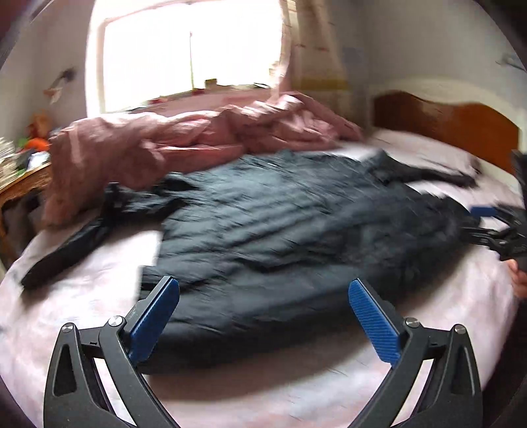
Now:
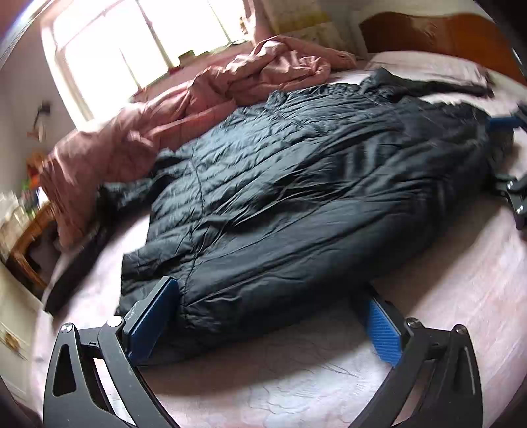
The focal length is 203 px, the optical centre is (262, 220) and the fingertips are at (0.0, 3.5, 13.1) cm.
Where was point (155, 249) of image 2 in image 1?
[184, 269]
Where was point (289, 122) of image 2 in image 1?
[299, 186]
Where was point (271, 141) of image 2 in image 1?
[284, 200]
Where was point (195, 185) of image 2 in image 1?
[211, 218]
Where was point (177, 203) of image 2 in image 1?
[193, 230]
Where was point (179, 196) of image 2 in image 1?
[194, 223]
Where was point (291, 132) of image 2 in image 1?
[303, 198]
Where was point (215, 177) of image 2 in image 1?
[232, 218]
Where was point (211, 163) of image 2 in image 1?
[225, 202]
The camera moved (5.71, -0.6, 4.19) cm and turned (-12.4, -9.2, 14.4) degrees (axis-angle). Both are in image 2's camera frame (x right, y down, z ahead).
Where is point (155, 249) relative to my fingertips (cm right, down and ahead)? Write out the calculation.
Match in image 1: (184, 269)
Lens distortion: too large to triangulate
Depth ≈ 15.2 cm
Right of the camera ≈ -9.0 cm
Down from the camera ≈ 2.5 cm
From the fingertips = (right, down, depth) − fingertips = (-9.0, 2.5, 15.2) − (0.0, 3.5, 13.1) = (-9.0, -1.0, 2.1) cm
Is that point where the fingertips would close? no
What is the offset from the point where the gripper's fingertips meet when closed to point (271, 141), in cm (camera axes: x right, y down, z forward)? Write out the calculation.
Match in image 1: (284, 200)
Lens distortion: small
Corrected for the turn = (284, 200) rotated by (12.4, 9.2, -14.4) degrees = (308, 143)
Disparity in x = 308 − 271 = 37 px
Pixels from centre = 308 − 262 = 46 px
Depth = (focal length × move right − pixels from centre × move ahead) / disparity = (203 × 5.71 − 46 × 4.19) / 37 = (1159.13 − 192.74) / 37 = 966.39 / 37 = 26.1 cm
Right of the camera ≈ 1.3 cm
Down from the camera ≈ -10.7 cm
From the fingertips = (right, down, depth) − fingertips = (1.3, -10.7, 26.1) − (0.0, 3.5, 13.1) = (1.3, -14.2, 13.0) cm
Is that point where the fingertips would close? no
